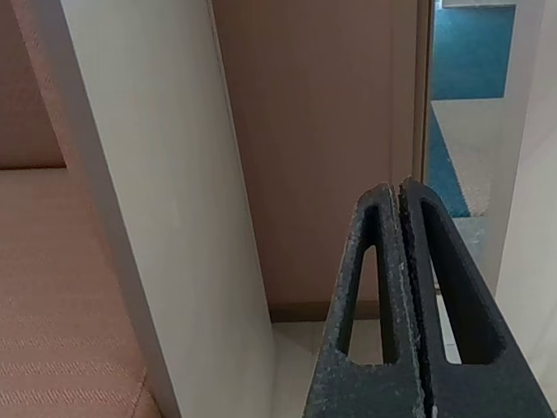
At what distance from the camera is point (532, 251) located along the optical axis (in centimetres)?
61.2

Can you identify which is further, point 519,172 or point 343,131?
point 343,131

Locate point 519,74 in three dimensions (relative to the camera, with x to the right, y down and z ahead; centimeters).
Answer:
(24.0, -13.5, 51.1)

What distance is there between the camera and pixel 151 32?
48.3 centimetres

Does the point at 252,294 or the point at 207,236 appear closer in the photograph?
the point at 207,236

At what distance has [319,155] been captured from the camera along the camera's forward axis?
92.2cm

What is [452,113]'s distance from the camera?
5.977 feet

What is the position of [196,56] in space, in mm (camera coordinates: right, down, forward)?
(-90, -170, 619)

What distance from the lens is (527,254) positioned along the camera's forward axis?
612 mm

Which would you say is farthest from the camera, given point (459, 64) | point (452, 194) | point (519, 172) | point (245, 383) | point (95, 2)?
point (459, 64)

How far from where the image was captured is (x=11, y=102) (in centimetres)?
79.6

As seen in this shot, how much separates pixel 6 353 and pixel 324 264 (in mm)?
637

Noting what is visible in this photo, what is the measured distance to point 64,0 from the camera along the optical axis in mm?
343

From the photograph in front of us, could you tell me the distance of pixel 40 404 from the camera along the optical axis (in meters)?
0.466

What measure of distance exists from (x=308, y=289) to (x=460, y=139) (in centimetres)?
88.3

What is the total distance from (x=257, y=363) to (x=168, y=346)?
1.305 feet

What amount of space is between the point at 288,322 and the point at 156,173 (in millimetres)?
691

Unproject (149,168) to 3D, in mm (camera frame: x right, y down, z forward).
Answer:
(-104, -33, 455)

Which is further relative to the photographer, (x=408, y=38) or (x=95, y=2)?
(x=408, y=38)

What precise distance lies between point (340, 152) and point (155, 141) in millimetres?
492

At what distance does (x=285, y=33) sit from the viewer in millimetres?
810

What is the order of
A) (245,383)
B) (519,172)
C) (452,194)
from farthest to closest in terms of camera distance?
(452,194) → (245,383) → (519,172)

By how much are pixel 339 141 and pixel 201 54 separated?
332mm
